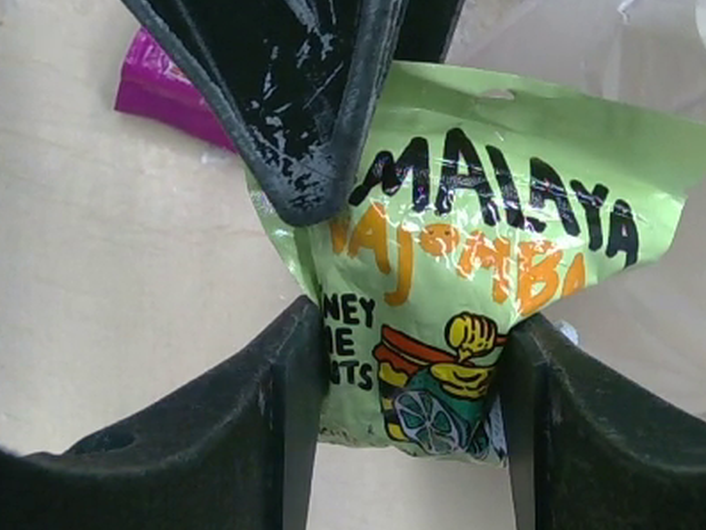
How far does the camera sit from pixel (226, 388)? Answer: 3.8 in.
Which of pixel (409, 473) and pixel (534, 228) is at the greater distance from the camera? Answer: Pixel (409, 473).
What's the distance to pixel (637, 111) from the camera position? Answer: 4.8 in.
Any idea how far pixel (226, 388) is from pixel (409, 473)? Answer: 14.3 in.
